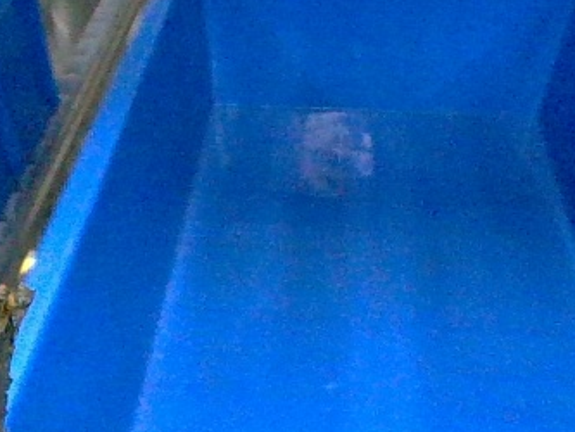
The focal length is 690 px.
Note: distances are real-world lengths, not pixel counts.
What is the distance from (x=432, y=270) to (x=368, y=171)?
12.5 centimetres

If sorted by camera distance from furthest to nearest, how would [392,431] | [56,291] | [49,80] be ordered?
[49,80] > [392,431] > [56,291]

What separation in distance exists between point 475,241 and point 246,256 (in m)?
0.189

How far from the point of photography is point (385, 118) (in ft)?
2.281

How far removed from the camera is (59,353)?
12.75 inches

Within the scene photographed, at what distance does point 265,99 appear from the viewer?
697 millimetres

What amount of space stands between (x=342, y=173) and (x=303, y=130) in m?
0.072

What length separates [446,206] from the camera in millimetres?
603

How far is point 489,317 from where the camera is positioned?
0.519 metres

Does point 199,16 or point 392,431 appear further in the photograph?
point 199,16

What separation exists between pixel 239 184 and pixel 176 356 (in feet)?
0.619

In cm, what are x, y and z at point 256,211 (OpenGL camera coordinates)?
(-2.7, 0.4, -59.9)

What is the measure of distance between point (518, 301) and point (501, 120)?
0.231m

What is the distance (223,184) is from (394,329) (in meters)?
0.209

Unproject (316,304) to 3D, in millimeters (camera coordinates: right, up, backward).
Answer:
(21, -66, -525)

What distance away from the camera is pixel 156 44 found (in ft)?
1.667

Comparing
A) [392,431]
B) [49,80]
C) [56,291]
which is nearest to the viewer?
[56,291]

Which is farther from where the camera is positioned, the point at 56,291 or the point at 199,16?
the point at 199,16

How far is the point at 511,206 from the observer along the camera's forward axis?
1.988 ft

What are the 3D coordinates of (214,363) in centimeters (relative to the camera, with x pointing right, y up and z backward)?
(-5.1, -10.2, -48.5)

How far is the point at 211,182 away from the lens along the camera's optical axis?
2.054ft

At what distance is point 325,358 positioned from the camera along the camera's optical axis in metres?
0.491

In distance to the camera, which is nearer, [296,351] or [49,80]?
[296,351]
